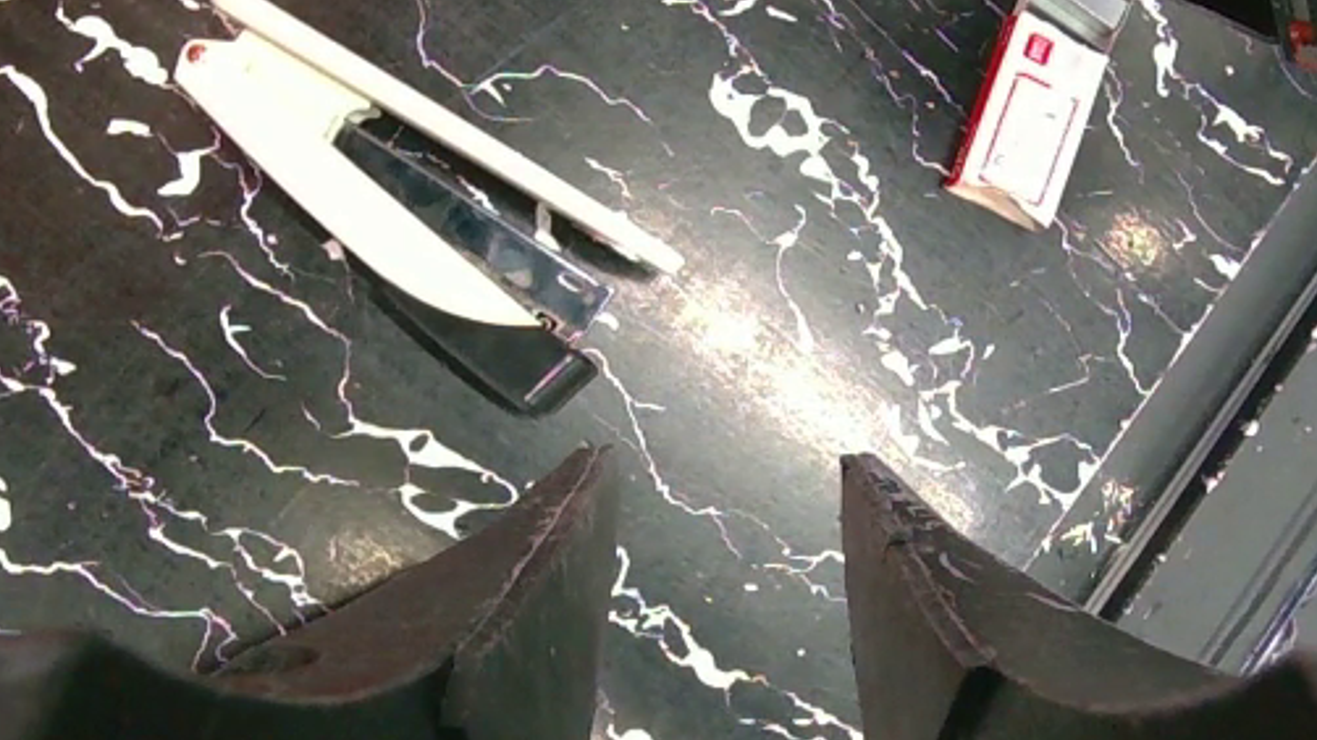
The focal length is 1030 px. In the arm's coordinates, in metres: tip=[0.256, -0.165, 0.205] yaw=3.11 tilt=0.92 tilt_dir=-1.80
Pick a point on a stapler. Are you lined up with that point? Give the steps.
Stapler: pixel (486, 295)
Spot straight below the gripper: (586, 422)
Offset right in the image ≈ -0.033 m
Offset up in the image ≈ 0.039 m
Image right, in the arm's axes = (cos(yaw), sin(yaw)) = (cos(3.11), sin(3.11)) = (-1.000, 0.032)
Image up, in the arm's axes = (-sin(yaw), cos(yaw)) = (-0.032, -1.000)
Move = offset right · image right + offset up · image up = -0.033 · (-1.000, 0.032) + 0.039 · (-0.032, -1.000) = (0.032, -0.040) m
New position = tip + move = (0.256, -0.165) + (0.032, -0.040) = (0.288, -0.205) m
Distance to move = √(0.032² + (-0.040)²) = 0.051 m
Lined up (within 0.02 m)? 0.051 ≥ 0.02, so no
